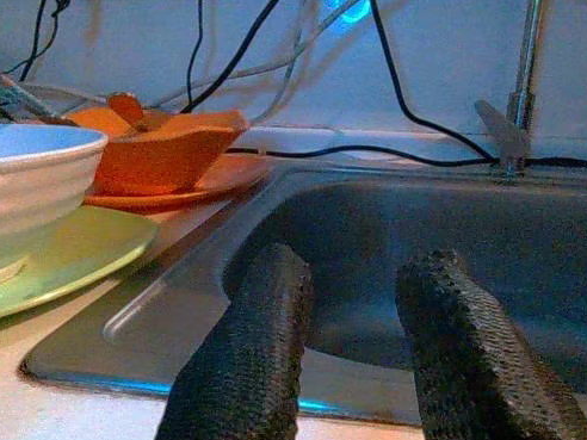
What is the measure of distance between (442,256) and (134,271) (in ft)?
0.639

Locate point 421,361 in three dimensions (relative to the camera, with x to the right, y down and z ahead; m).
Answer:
(0.025, 0.027, 0.090)

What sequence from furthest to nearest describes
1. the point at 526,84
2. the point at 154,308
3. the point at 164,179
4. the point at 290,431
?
the point at 526,84 > the point at 164,179 > the point at 154,308 > the point at 290,431

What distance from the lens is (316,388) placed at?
0.494ft

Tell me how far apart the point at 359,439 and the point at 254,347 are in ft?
0.258

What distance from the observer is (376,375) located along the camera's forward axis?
0.157 meters

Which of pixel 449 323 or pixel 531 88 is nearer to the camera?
pixel 449 323

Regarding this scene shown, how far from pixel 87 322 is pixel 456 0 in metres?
0.453

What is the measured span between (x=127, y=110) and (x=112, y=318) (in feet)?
1.016

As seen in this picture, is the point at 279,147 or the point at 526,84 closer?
the point at 526,84

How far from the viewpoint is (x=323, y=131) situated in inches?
21.36

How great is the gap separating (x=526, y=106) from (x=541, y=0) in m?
0.098

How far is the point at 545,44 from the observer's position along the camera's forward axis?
0.466m

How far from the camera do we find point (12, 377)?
16.9cm

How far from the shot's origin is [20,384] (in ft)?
0.539

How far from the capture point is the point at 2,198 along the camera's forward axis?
18.7cm

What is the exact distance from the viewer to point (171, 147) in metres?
0.347

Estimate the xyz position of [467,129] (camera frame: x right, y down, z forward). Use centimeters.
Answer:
(18.7, -9.8, 50.5)

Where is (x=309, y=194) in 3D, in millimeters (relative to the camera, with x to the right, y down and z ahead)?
(15, -22, 424)

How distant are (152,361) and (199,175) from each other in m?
0.231

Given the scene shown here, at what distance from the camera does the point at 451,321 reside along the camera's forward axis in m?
0.074

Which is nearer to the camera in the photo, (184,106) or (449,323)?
(449,323)

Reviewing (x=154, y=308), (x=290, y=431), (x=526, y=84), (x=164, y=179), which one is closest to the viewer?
(x=290, y=431)
